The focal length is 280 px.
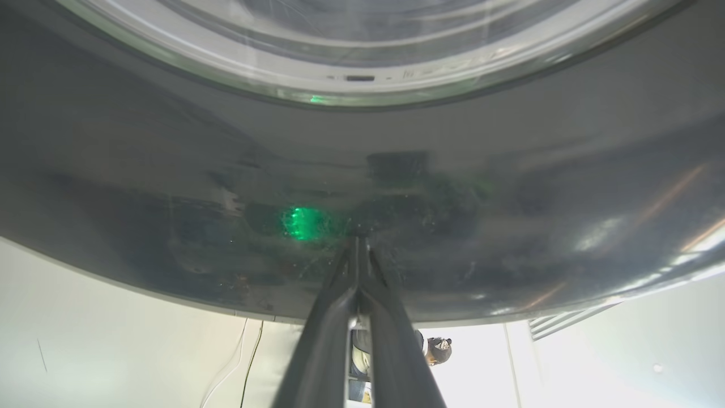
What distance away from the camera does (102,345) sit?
479 mm

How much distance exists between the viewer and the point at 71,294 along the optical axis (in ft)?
1.375

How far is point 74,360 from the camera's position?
42.5cm
